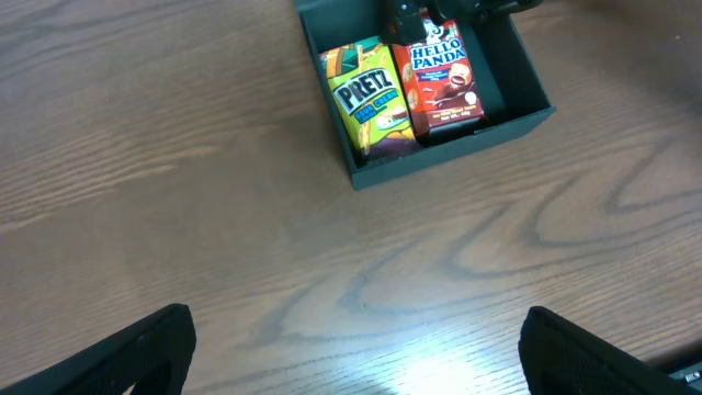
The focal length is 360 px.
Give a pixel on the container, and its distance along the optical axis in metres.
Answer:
[362,175], 0.336 metres

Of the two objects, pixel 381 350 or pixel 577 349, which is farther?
pixel 381 350

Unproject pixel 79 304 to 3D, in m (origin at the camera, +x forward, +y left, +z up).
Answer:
(0.397, 0.310, -0.120)

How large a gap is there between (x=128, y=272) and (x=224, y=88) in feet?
0.792

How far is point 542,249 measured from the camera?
0.383 metres

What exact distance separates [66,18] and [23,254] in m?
0.306

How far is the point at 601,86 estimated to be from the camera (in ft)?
1.350

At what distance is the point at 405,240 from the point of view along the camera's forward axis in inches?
15.45

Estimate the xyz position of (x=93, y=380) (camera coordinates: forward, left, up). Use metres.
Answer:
(0.061, 0.045, -0.032)

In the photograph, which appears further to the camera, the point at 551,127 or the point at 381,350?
the point at 551,127

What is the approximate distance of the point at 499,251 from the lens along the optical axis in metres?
0.385

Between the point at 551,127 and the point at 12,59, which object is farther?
the point at 12,59

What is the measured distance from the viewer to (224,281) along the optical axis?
39.4 cm

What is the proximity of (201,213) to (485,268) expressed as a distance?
32.3cm

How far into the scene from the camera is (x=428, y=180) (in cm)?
40.2

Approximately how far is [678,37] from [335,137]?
0.421 metres

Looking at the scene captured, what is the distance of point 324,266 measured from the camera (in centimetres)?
39.2

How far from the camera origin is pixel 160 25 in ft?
1.490
